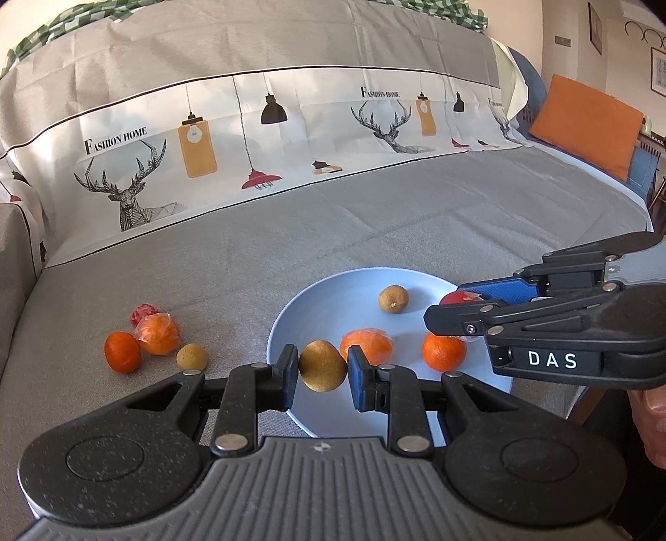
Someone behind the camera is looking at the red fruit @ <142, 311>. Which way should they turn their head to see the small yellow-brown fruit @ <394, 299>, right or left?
right
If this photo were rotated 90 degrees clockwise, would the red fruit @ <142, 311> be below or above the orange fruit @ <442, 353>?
above
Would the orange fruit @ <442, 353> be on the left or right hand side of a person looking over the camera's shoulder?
right
